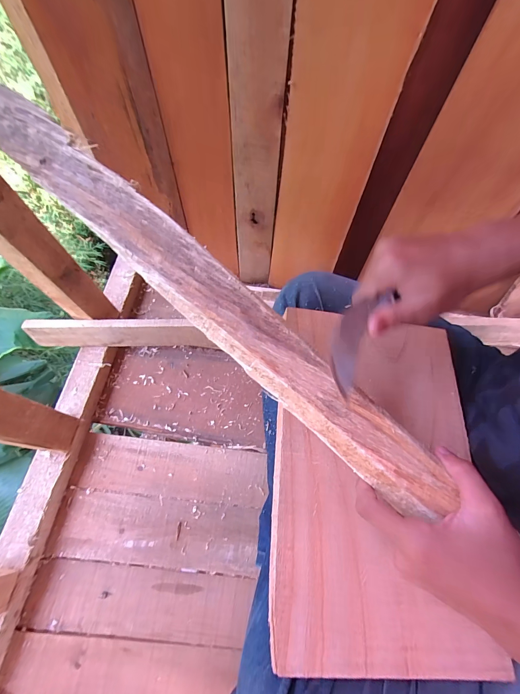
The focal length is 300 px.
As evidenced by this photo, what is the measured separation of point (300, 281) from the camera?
395mm

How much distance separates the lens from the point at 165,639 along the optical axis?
1.268 feet

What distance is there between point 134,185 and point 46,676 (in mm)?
591

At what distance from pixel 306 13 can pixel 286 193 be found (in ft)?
0.63

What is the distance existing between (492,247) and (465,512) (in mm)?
206

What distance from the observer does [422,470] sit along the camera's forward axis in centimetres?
22.2

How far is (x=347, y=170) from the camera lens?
0.44 meters

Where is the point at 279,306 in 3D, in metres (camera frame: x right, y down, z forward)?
(0.028, -0.053, 0.402)

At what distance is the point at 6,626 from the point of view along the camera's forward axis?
0.37 metres

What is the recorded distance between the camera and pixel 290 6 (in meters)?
0.28

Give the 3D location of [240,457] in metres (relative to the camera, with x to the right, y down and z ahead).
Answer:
(-0.032, 0.187, 0.490)

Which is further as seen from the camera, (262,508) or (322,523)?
(262,508)

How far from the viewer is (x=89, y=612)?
39.7cm

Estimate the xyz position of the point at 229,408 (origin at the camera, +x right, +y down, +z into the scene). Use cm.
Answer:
(-5.3, 11.2, 53.2)

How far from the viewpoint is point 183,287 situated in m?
0.25

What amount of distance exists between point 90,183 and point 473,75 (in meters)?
0.38

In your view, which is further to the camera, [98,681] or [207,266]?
[98,681]

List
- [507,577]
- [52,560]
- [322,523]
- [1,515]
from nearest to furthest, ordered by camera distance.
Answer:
[507,577] < [322,523] < [52,560] < [1,515]

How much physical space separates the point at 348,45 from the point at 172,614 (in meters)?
0.72

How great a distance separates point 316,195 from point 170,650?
680mm

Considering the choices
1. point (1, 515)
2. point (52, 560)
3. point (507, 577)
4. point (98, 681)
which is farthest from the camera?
point (1, 515)

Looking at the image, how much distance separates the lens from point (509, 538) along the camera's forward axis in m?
0.19

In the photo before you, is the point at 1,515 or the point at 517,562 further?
the point at 1,515
